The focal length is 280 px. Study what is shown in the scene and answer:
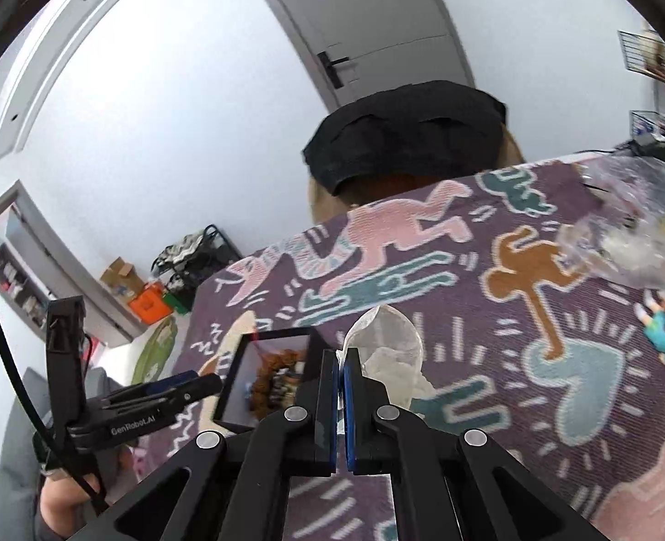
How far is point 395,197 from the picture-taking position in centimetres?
43.5

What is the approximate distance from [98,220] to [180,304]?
1075 mm

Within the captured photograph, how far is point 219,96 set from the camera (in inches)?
52.02

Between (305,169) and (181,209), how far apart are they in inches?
36.61

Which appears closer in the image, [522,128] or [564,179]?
[564,179]

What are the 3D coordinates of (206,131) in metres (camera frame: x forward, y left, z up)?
(1.454, 0.770, 0.859)

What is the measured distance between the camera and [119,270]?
200.2 centimetres

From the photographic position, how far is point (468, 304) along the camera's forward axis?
0.286 metres

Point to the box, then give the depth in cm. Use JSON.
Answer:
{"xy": [264, 378], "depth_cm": 28.9}

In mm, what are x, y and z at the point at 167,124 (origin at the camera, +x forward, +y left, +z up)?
(1386, 1036, 935)

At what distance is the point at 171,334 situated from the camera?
6.643 feet

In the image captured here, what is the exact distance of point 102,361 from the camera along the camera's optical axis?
2415mm

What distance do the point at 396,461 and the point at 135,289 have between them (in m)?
2.713

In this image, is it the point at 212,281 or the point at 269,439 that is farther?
the point at 212,281

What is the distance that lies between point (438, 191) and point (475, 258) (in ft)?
0.459

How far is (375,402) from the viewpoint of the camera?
3.40 inches

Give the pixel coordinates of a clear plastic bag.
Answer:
(390, 356)

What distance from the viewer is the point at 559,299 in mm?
229
